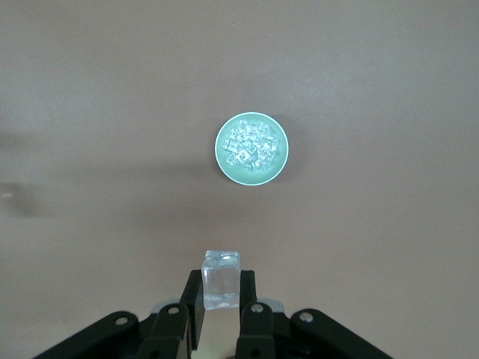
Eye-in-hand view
Question: Which is more likely to get stuck when fed through a small hole, the ice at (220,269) or the bowl at (236,173)?
Answer: the bowl

Question: Would the ice take up more room on the table than the bowl at (236,173)?
Answer: no

